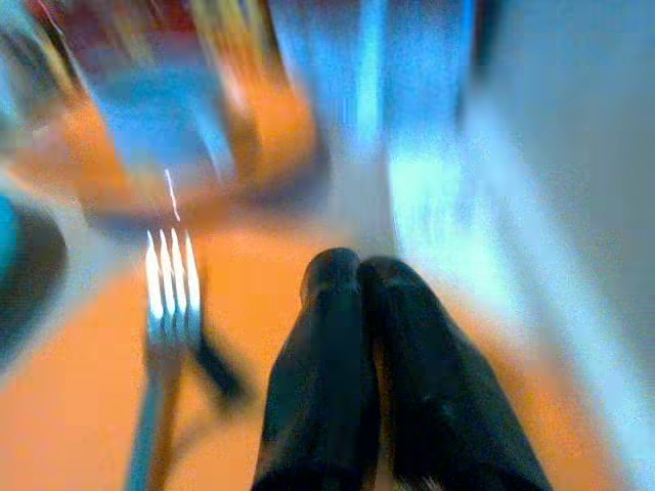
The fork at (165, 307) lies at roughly 18.8 centimetres from the camera.
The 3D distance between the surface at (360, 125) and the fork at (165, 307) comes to 19.7 centimetres.
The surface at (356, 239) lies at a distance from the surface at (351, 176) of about 7.9 centimetres.
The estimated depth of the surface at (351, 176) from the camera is 30.8 centimetres.
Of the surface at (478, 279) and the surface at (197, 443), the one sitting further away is the surface at (478, 279).
